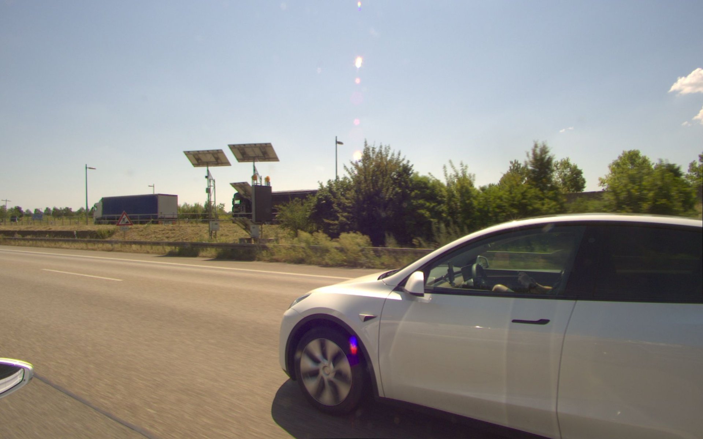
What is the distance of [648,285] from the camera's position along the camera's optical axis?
225cm

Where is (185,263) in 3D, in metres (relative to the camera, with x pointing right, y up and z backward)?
(-7.46, -1.60, -16.15)

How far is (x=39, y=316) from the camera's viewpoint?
20.8 feet

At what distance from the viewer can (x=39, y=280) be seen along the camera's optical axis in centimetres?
1071

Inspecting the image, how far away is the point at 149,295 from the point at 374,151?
15.6 m

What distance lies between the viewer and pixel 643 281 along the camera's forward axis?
90.0 inches

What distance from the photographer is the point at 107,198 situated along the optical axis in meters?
50.4

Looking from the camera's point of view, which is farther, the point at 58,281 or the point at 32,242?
the point at 32,242

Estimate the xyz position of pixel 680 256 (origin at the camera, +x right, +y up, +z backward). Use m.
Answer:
(1.80, -0.16, -1.97)

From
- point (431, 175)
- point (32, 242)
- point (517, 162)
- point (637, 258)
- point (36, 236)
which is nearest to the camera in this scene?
point (637, 258)

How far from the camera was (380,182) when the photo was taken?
20.1m

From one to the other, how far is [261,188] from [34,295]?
13.3 m

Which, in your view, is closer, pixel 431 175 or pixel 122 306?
pixel 122 306

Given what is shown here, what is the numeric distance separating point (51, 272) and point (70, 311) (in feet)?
25.7

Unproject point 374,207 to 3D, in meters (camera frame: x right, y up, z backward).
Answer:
(1.23, 0.98, -19.92)

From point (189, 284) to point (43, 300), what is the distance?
10.4 feet

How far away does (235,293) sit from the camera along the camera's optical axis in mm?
8619

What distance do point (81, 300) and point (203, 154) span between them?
17.7 meters

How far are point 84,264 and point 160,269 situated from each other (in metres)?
4.57

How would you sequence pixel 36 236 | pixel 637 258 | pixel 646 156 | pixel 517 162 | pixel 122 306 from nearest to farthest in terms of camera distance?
pixel 637 258
pixel 122 306
pixel 36 236
pixel 517 162
pixel 646 156

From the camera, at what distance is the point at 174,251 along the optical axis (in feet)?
70.4

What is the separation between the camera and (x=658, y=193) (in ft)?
40.3

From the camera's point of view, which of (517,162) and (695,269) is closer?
(695,269)
